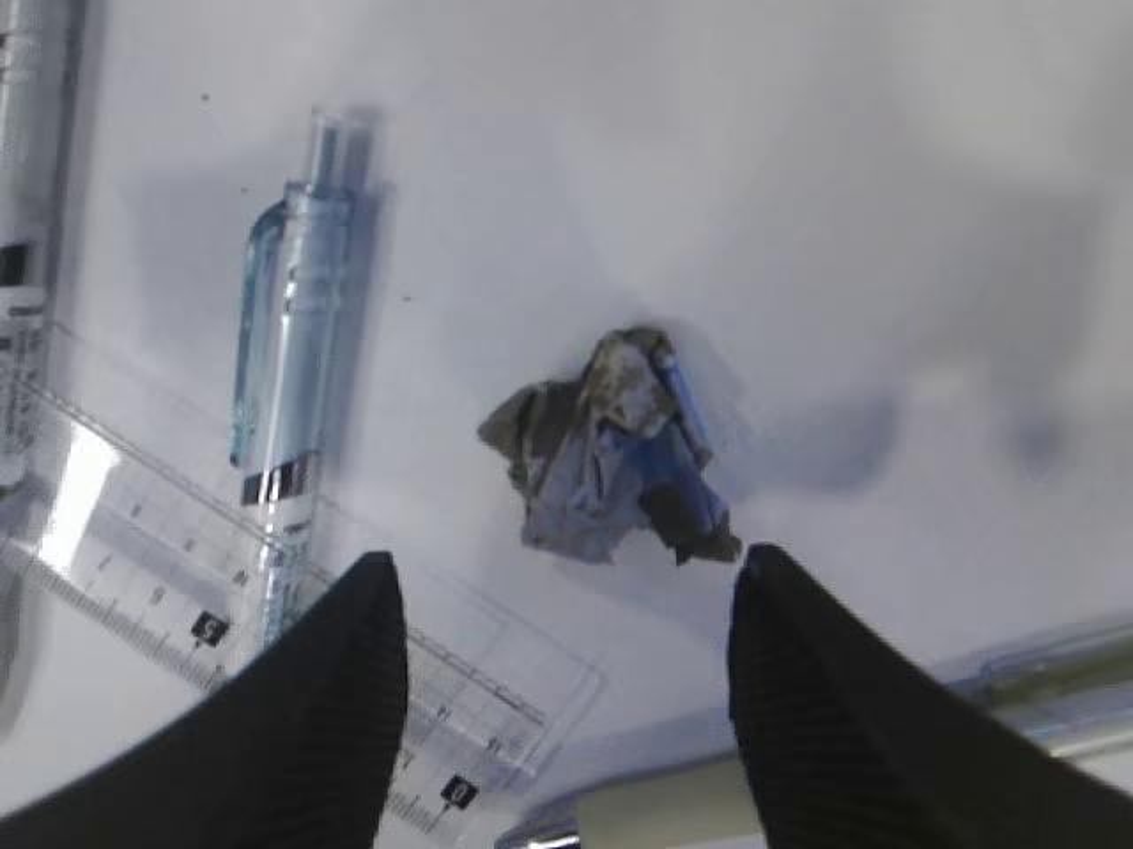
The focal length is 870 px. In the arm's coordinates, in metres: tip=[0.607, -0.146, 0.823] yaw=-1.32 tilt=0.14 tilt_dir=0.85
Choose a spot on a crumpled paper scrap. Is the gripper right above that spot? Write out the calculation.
Crumpled paper scrap: pixel (609, 448)
Spot straight below the gripper: (565, 539)
Offset right in the picture ≈ 0.006 m
Offset up in the picture ≈ 0.013 m
Picture right, in the arm's axes = (cos(yaw), sin(yaw)) = (cos(-1.32), sin(-1.32)) = (0.248, -0.969)
Picture up, in the arm's axes = (-sin(yaw), cos(yaw)) = (0.969, 0.248)
Move = offset right × picture right + offset up × picture up = 0.006 × (0.248, -0.969) + 0.013 × (0.969, 0.248) = (0.014, -0.003) m
Target = tip + move = (0.607, -0.146) + (0.014, -0.003) = (0.621, -0.149) m
Distance to move = √(0.014² + (-0.003)²) = 0.014 m
Lined up (within 0.02 m)? 0.014 < 0.02, so yes
